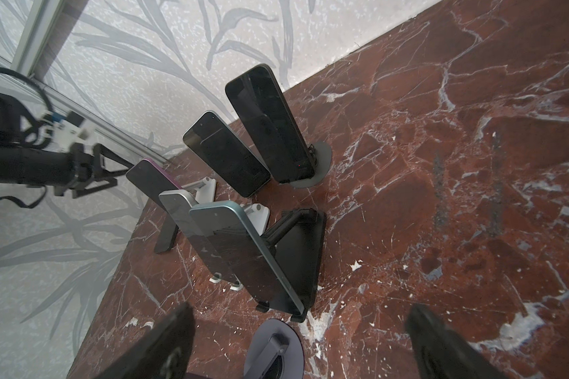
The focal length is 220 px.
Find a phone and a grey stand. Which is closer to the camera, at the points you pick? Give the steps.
Phone: pixel (209, 138), depth ≈ 36.3 cm
Grey stand: pixel (274, 362), depth ≈ 24.9 cm
Comparison: 24.9 < 36.3
Answer: grey stand
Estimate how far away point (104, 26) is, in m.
0.497
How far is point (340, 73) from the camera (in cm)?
44.0
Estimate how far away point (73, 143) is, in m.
0.417
